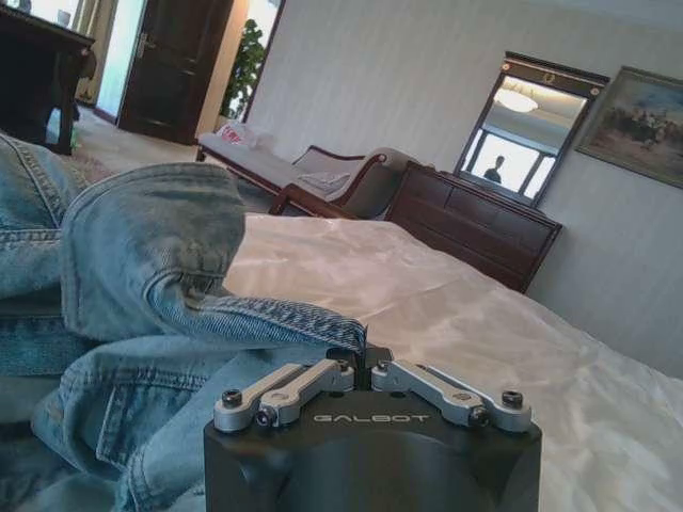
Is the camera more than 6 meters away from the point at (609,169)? no
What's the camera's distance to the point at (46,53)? The point at (46,53) has a depth from the camera of 2.82 meters.
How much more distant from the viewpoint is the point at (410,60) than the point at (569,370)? Relative to the point at (569,370), the point at (410,60) is further back by 2.64 meters.
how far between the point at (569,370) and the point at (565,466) The segment joining the point at (569,370) and the point at (565,466) has a length of 0.46 meters.
